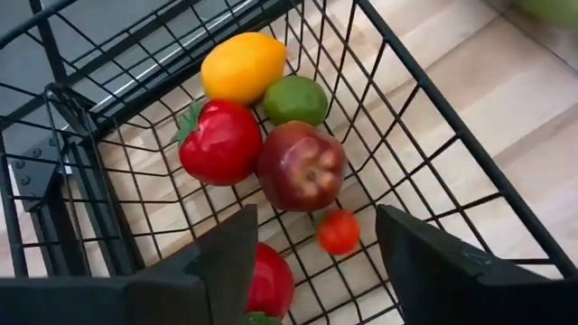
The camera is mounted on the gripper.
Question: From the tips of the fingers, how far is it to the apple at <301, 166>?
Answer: The apple at <301, 166> is 7.6 centimetres away.

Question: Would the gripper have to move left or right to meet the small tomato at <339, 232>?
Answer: Right!

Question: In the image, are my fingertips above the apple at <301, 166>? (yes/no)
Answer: No.

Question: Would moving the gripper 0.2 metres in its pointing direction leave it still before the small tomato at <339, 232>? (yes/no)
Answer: No.

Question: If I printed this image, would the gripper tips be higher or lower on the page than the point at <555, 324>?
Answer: The gripper tips are higher in the image.

